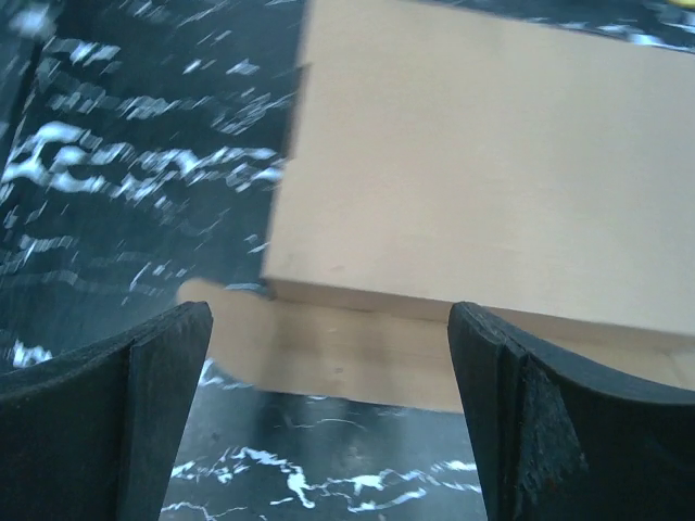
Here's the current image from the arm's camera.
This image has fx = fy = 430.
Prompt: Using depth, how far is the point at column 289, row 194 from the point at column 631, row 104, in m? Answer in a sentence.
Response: A straight line from the point at column 289, row 194 to the point at column 631, row 104 would be 0.211 m long.

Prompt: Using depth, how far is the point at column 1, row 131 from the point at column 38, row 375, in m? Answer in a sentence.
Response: A straight line from the point at column 1, row 131 to the point at column 38, row 375 would be 0.275 m long.

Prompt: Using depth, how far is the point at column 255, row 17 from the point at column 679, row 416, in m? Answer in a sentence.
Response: A straight line from the point at column 255, row 17 to the point at column 679, row 416 would be 0.346 m long.

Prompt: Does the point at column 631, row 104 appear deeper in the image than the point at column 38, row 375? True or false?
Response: true

